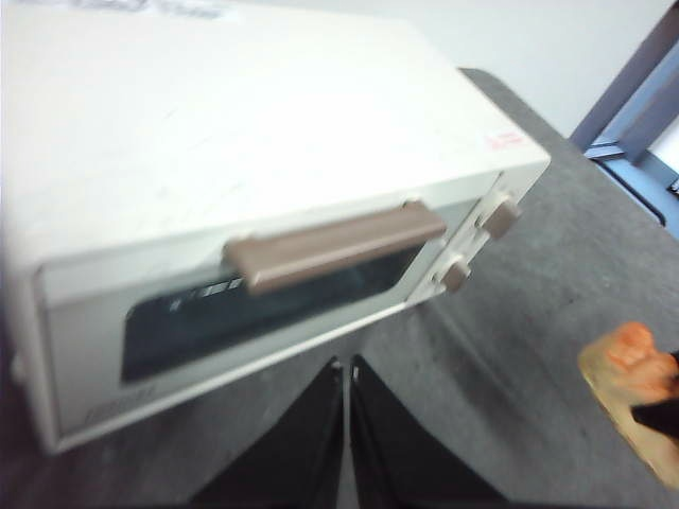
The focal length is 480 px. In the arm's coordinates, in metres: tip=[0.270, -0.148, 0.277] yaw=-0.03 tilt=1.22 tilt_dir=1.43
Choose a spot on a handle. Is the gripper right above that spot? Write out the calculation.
Handle: pixel (289, 259)
Going straight down, the gripper lands at: (304, 437)
Error right in the image: about -0.013 m
Error up in the image: about 0.091 m
Image right, in the arm's axes = (cos(yaw), sin(yaw)) = (cos(-0.03), sin(-0.03)) = (1.000, -0.030)
Image up, in the arm's axes = (-sin(yaw), cos(yaw)) = (0.030, 1.000)
Move = error right * image right + error up * image up = -0.013 * (1.000, -0.030) + 0.091 * (0.030, 1.000) = (-0.010, 0.091) m
Target = tip + move = (0.270, -0.148) + (-0.010, 0.091) = (0.260, -0.057) m
Length of the move = sqrt((-0.010)^2 + 0.091^2) = 0.092 m
Lined up (within 0.02 m)? 0.092 >= 0.02, so no
